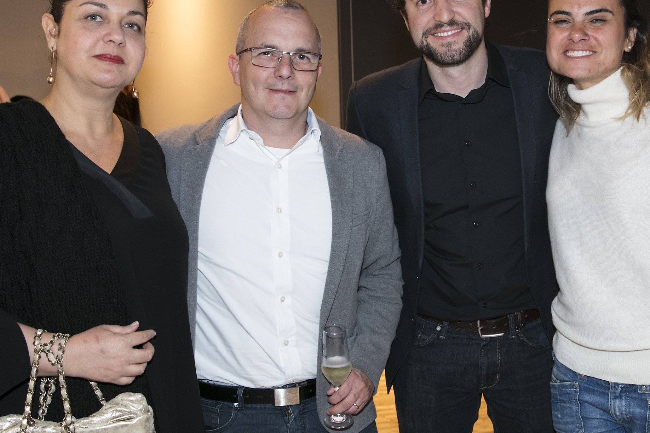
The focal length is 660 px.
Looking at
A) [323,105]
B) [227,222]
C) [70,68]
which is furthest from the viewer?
[323,105]

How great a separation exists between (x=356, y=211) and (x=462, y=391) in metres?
0.75

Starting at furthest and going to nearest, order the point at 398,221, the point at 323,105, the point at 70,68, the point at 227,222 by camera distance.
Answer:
the point at 323,105
the point at 398,221
the point at 227,222
the point at 70,68

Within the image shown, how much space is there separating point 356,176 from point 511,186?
57 centimetres

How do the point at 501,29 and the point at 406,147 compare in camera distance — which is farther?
the point at 501,29

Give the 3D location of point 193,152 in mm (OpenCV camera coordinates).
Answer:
(-410, -199, 2047)

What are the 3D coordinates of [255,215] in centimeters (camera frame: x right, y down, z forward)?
(-21, 0, 200)

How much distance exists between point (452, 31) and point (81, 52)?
1230mm

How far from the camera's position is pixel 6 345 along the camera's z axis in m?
1.36

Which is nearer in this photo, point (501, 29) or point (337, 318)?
point (337, 318)

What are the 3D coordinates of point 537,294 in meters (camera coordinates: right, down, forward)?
(0.71, 0.26, 2.22)

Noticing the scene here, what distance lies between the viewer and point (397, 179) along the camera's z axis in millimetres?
2333

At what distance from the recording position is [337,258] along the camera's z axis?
6.55ft

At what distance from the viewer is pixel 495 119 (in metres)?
2.31

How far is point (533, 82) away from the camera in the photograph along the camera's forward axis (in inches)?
90.4

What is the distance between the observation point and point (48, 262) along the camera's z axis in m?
1.43

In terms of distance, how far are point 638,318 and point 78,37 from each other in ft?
5.46

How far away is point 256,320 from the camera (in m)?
1.96

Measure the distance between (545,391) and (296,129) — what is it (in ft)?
3.99

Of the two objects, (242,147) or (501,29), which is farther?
(501,29)

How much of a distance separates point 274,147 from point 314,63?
29 centimetres

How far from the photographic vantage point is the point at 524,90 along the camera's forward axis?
2.28 metres

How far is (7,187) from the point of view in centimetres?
140
